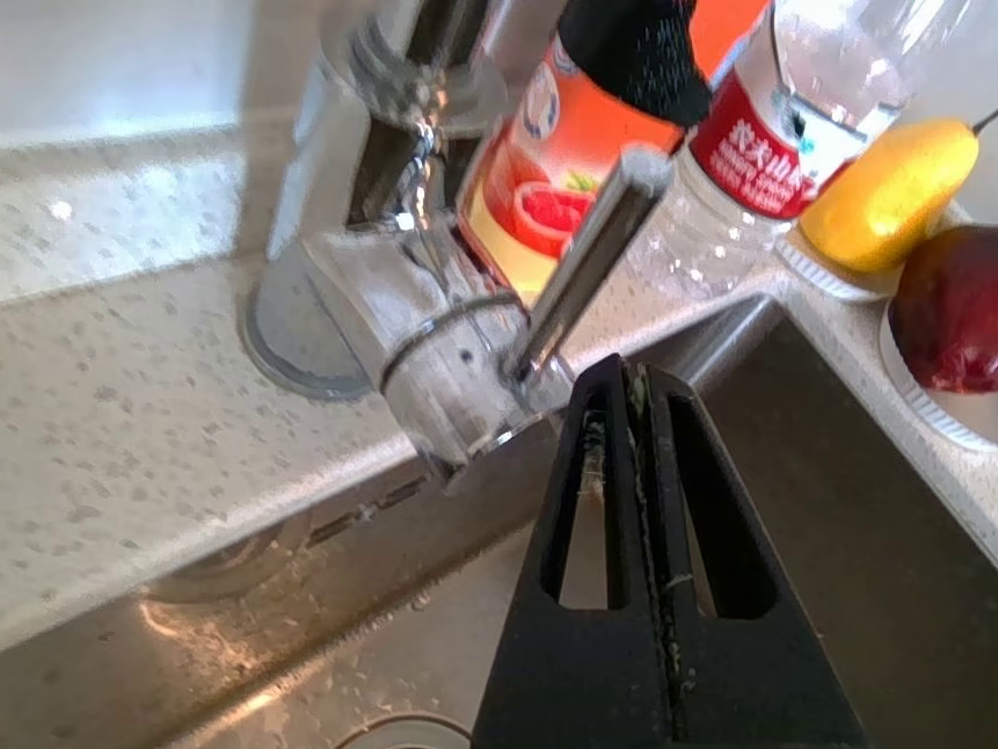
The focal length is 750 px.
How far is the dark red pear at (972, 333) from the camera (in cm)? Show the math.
Physical size ~ 8.6 cm
Edge pixels: (972, 224), (972, 394)
Size in pixels = 394 - 224 = 170 px
Depth = focal length * physical size / size in pixels = 750 * 8.6 / 170 = 37.9 cm
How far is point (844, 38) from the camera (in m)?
0.257
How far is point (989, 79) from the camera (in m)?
0.398
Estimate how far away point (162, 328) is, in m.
0.228
